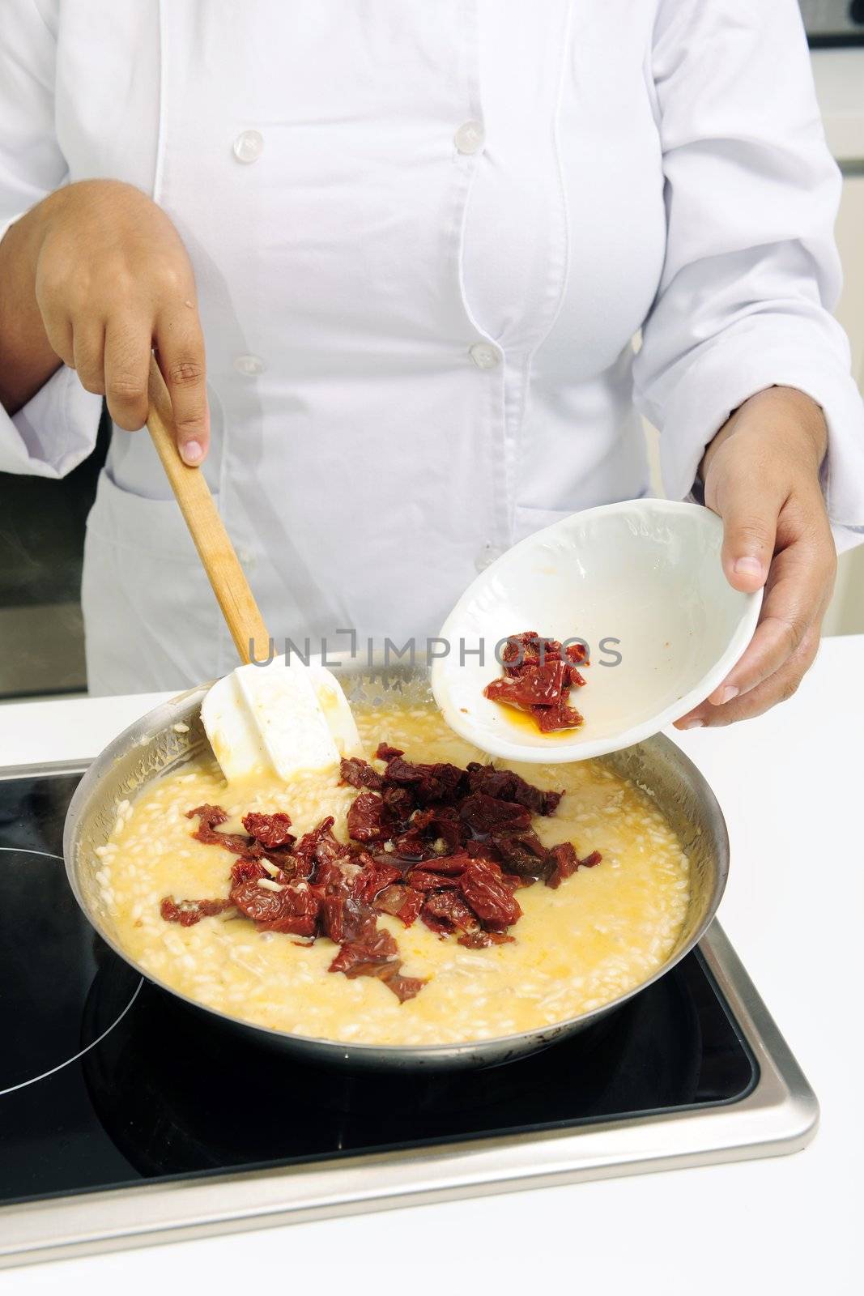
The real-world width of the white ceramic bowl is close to 141 millimetres.
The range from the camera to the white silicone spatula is 785 millimetres.
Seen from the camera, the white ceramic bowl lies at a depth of 778 millimetres.
